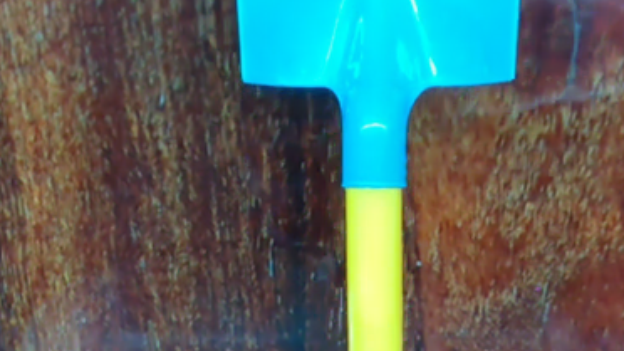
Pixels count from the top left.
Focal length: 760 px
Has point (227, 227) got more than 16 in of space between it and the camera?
no

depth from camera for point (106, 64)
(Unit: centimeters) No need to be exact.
30 cm

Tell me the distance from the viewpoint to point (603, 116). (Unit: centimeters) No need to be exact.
30 cm

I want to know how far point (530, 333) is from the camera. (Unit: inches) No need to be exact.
13 in

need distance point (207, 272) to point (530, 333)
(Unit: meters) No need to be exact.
0.15 m

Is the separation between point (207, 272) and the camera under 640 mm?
yes

